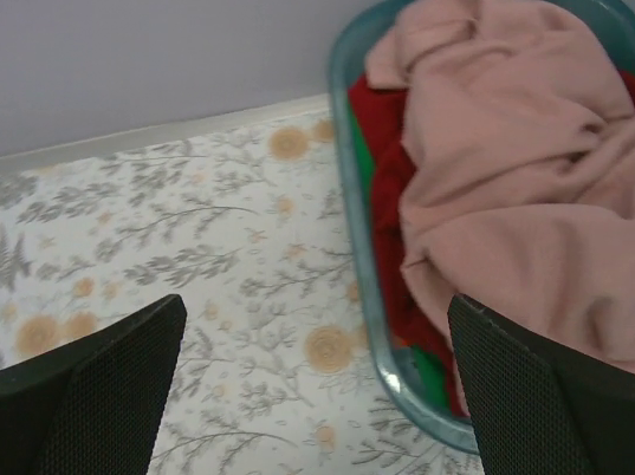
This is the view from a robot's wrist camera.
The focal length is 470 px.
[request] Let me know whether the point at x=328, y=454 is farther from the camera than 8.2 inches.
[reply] yes
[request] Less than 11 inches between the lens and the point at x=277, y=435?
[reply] no
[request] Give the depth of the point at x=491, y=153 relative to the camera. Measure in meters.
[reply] 0.267 meters
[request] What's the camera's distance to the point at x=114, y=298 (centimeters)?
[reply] 41.9 centimeters
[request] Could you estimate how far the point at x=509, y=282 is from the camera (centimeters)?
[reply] 25.5 centimeters
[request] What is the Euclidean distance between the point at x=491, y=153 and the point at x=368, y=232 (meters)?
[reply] 0.098 meters
